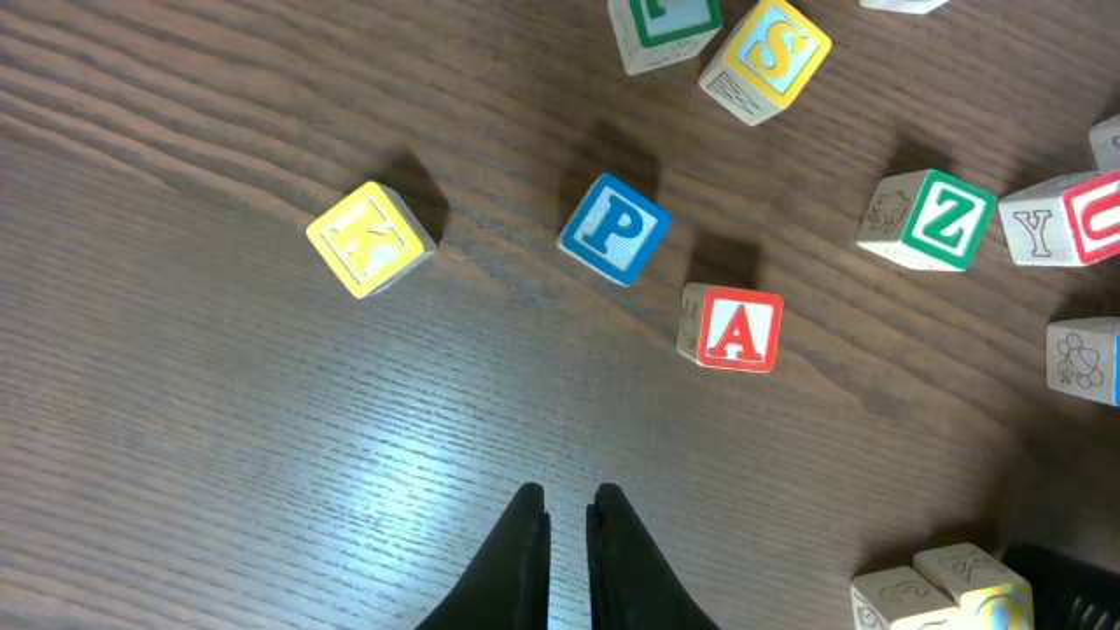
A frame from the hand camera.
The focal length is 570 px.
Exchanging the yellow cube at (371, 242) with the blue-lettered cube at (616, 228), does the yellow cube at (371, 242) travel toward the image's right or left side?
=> right
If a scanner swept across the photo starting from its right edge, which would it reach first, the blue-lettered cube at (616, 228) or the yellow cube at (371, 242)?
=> the blue-lettered cube
